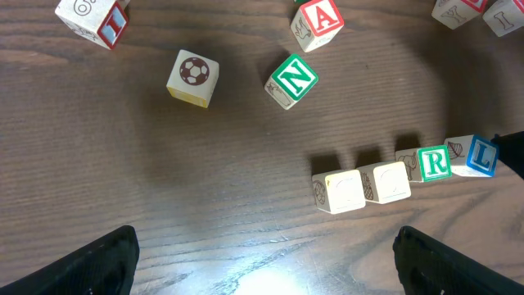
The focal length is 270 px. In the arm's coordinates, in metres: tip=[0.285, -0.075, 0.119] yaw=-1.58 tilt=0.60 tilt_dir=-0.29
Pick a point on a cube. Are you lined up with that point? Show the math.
Cube: pixel (193, 78)
Going straight down, the gripper lands at: (233, 206)
Error right in the picture: about -0.034 m
Error up in the picture: about 0.095 m
Picture right, in the arm's axes = (cos(yaw), sin(yaw)) = (cos(-1.58), sin(-1.58)) = (-0.009, -1.000)
Picture up, in the arm's axes = (-sin(yaw), cos(yaw)) = (1.000, -0.009)
Move = error right * picture right + error up * picture up = -0.034 * (-0.009, -1.000) + 0.095 * (1.000, -0.009) = (0.095, 0.033) m
New position = tip + move = (0.285, -0.075) + (0.095, 0.033) = (0.380, -0.042) m
Length of the move = sqrt(0.095^2 + 0.033^2) = 0.101 m
Lined up (within 0.02 m)? 0.101 >= 0.02, so no
